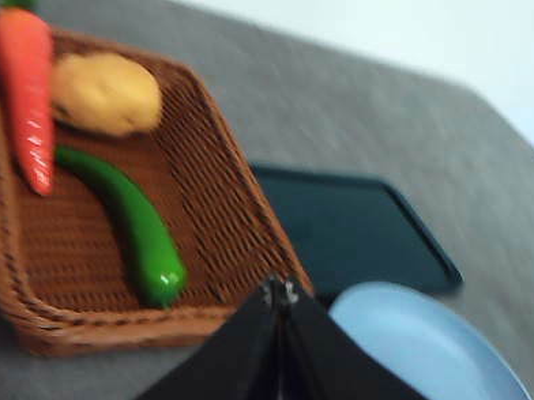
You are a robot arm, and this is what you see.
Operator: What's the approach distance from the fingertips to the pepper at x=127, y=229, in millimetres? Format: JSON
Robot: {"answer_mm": 249}
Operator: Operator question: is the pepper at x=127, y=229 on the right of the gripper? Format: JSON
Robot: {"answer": false}
